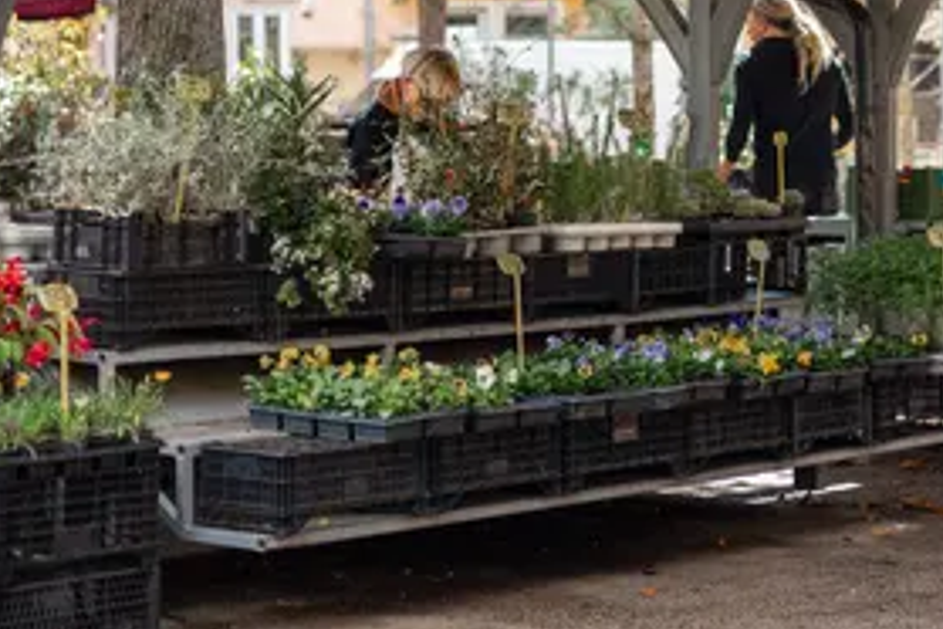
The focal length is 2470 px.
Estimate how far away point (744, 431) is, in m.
8.703
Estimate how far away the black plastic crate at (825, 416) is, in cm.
907.8
